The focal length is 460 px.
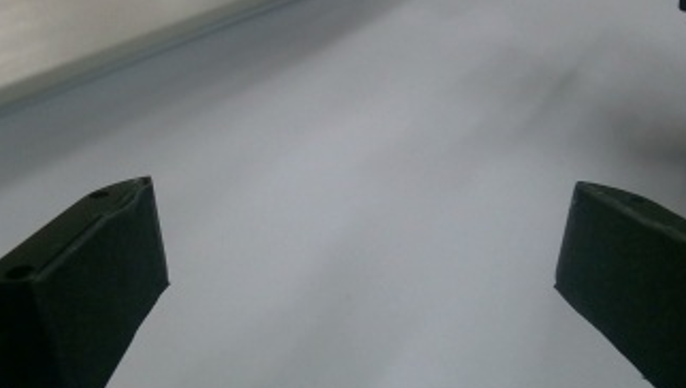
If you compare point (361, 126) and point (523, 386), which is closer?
point (523, 386)

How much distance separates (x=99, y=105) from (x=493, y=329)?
0.696 feet

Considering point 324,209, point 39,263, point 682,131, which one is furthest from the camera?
point 682,131

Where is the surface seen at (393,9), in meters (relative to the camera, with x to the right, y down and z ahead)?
(0.036, -0.133, 0.340)

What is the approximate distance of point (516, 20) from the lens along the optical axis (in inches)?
14.22

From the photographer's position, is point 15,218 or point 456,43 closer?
point 15,218

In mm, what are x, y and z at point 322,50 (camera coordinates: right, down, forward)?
(-13, -89, 292)

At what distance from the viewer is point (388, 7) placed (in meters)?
0.340

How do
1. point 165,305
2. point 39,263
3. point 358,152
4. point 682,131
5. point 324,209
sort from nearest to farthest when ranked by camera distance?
point 39,263
point 165,305
point 324,209
point 358,152
point 682,131

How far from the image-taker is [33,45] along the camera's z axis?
0.228 m

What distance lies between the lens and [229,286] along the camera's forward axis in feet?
0.586

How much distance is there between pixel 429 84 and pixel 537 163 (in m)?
0.080

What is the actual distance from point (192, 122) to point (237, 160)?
34 mm

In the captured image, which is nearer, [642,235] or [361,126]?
[642,235]

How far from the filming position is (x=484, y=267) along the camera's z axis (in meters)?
0.207

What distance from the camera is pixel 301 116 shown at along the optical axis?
0.823 ft

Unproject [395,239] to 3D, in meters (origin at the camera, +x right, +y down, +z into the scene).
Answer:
(0.023, 0.021, 0.208)

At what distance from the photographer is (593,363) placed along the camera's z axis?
0.185m

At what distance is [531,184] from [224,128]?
0.534 ft

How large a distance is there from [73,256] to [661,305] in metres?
0.095

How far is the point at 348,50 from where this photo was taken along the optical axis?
297 mm

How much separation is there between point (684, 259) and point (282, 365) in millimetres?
128

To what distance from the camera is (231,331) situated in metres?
0.167
